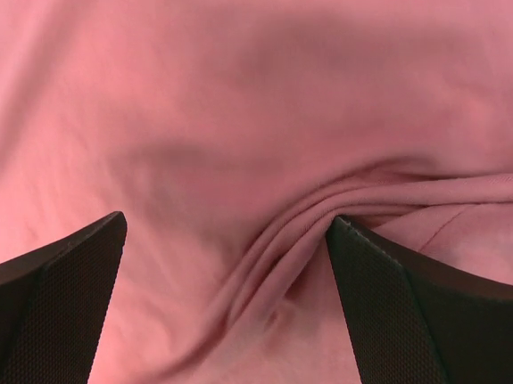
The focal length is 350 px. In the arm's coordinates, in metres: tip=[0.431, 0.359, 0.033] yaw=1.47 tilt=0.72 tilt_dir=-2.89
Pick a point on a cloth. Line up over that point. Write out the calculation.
Cloth: at (234, 101)
Where the gripper would land: (227, 216)
Offset right in the picture ≈ 0.000 m
Offset up in the picture ≈ 0.049 m
Picture right, in the arm's axes = (cos(yaw), sin(yaw)) = (cos(1.47), sin(1.47)) = (0.101, 0.995)
Picture up, in the arm's axes = (-sin(yaw), cos(yaw)) = (-0.995, 0.101)
Move = offset right × picture right + offset up × picture up = 0.000 × (0.101, 0.995) + 0.049 × (-0.995, 0.101) = (-0.049, 0.005) m
Target = tip + move = (0.431, 0.359) + (-0.049, 0.005) = (0.382, 0.364) m
Length of the move = √((-0.049)² + 0.005²) = 0.049 m
Already lined up (within 0.02 m)? 0.049 ≥ 0.02, so no
